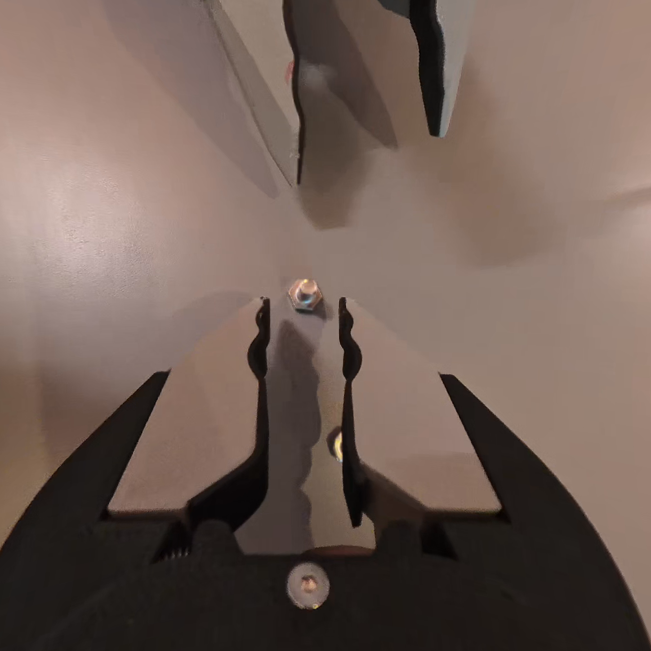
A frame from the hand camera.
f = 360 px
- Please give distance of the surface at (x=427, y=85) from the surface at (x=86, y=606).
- 18.4 cm
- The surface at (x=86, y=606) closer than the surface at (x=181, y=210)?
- Yep
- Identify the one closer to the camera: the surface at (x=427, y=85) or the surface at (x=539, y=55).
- The surface at (x=427, y=85)
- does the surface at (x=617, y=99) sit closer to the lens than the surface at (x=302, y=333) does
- Nope
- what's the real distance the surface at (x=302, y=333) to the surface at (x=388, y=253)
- 5.9 cm
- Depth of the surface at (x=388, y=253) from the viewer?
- 18.3 cm
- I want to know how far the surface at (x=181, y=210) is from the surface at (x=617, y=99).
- 24.3 cm
